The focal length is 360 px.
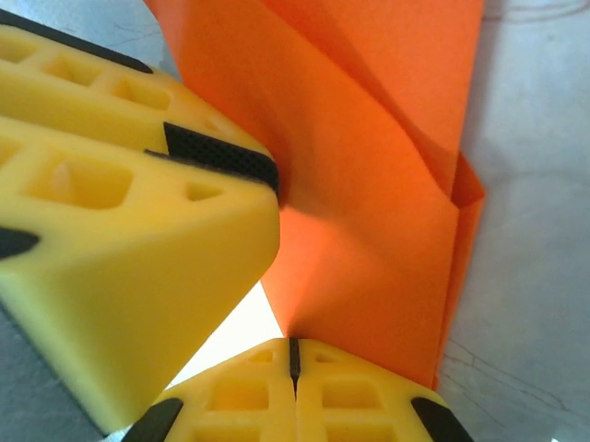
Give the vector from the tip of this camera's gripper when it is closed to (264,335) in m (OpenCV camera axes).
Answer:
(-0.009, -0.003, 0.011)

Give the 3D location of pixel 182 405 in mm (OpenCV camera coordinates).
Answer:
(-19, 32, 62)

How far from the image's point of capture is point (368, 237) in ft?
0.21

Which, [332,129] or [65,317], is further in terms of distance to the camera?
[332,129]

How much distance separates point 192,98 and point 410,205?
4.9 centimetres

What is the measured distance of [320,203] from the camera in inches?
2.63

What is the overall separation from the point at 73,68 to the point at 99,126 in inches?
0.65

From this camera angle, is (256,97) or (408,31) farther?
(256,97)

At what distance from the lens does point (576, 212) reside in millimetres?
45

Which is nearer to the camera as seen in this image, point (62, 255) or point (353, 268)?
point (62, 255)

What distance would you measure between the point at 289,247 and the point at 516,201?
44 mm

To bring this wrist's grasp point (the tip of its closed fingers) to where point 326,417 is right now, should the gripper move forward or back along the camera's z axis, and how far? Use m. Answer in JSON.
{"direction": "back", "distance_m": 0.035}

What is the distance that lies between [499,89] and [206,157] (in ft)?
0.15

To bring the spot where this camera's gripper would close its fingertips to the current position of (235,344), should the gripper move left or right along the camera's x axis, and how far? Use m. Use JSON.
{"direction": "left", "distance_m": 0.019}

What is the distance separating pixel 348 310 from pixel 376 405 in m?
0.02

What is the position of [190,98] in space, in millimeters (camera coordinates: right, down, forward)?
(-21, -26, 74)

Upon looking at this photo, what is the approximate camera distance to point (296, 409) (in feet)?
0.20

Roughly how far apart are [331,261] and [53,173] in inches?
1.87

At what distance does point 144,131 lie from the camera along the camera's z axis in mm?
62

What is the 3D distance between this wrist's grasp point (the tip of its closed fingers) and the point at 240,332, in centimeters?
2.5

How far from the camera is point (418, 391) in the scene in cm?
6.4

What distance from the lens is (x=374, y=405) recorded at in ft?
0.22

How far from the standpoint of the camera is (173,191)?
0.05 metres

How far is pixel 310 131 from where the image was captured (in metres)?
0.06

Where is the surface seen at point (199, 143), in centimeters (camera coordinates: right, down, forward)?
(-1.6, -1.4, 6.5)
